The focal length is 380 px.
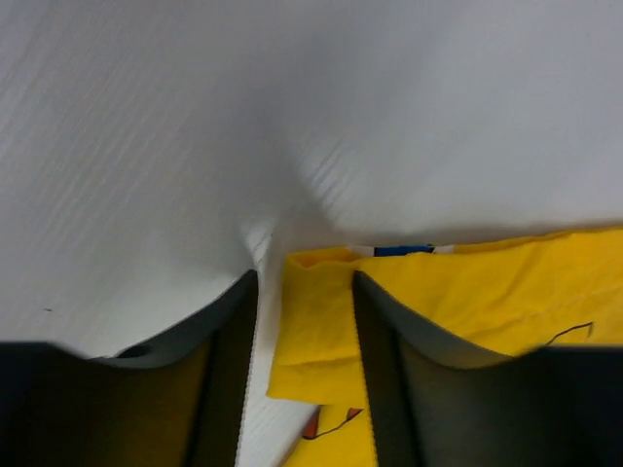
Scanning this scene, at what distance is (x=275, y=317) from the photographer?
0.539 feet

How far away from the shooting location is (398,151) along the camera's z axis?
142 millimetres

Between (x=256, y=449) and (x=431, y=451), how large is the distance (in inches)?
6.60

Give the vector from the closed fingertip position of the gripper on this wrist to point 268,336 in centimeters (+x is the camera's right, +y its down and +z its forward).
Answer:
(-1.6, 2.6, 1.9)

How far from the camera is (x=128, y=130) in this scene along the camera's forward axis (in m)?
0.11

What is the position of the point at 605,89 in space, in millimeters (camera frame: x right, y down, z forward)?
(121, -60, 156)

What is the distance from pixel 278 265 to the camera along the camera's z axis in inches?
5.97

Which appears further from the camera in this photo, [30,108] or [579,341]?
[579,341]

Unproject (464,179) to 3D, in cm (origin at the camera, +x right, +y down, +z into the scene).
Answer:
(6.3, -2.3, 15.7)

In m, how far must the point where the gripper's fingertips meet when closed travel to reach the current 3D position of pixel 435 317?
0.06

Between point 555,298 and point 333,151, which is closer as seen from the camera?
point 333,151

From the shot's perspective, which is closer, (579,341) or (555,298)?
(555,298)

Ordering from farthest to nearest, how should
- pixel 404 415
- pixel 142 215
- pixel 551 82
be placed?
pixel 551 82
pixel 142 215
pixel 404 415

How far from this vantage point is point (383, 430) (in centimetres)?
9.8

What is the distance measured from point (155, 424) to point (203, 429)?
0.072 feet

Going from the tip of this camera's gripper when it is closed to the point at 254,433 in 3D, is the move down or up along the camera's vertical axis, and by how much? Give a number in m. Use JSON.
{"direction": "down", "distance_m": 0.086}

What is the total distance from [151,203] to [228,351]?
0.06m

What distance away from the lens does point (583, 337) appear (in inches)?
8.77

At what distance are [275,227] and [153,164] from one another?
0.05 metres

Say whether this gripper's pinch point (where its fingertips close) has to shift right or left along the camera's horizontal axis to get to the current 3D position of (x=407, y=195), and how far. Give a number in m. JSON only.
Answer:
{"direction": "right", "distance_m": 0.041}

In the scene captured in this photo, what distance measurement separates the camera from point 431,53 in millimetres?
127

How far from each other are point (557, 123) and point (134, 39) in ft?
0.52

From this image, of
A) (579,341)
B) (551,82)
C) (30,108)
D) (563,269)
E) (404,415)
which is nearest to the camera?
(404,415)

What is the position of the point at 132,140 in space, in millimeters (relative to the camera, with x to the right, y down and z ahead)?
(-54, -29, 114)

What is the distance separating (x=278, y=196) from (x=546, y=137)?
4.55 inches

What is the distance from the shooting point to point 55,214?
0.388 feet

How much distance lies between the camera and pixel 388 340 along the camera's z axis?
0.09 metres
